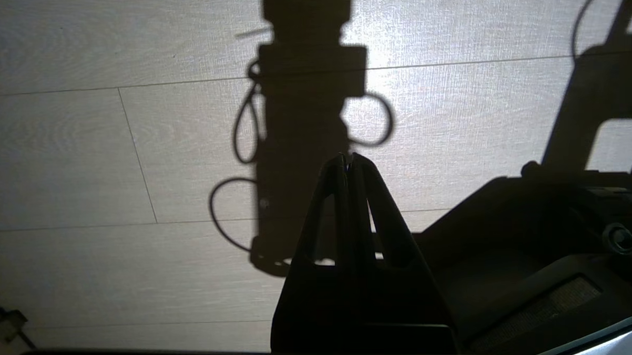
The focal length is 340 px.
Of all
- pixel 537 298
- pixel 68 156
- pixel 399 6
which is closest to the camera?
pixel 537 298

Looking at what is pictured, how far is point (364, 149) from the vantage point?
1.479ft

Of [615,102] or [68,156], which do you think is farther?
[68,156]

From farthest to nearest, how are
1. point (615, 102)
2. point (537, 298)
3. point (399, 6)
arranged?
1. point (615, 102)
2. point (399, 6)
3. point (537, 298)

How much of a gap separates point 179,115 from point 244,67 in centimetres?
10.6

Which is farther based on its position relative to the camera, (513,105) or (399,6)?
(513,105)

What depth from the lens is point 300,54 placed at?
40.8cm

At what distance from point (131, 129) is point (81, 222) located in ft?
0.591

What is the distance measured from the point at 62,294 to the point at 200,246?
0.886ft

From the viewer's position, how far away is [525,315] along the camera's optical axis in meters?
0.298

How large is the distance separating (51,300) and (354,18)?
0.653 m

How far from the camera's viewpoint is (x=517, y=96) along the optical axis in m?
0.419

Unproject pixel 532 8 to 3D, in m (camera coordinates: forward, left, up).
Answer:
(0.382, -0.243, 0.190)

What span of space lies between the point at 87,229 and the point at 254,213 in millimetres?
257

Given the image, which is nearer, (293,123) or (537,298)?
(537,298)

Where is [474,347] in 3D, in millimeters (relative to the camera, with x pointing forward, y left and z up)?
(313, -146, -157)

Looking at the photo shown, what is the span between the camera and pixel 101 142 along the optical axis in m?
0.457

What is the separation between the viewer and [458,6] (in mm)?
384

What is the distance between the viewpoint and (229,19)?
395mm

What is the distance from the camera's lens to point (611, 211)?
1.213 ft

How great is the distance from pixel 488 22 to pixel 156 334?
688 millimetres

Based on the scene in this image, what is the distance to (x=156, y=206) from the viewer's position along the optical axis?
49.3 cm

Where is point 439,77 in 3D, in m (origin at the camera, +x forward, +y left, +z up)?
(0.414, -0.149, 0.121)
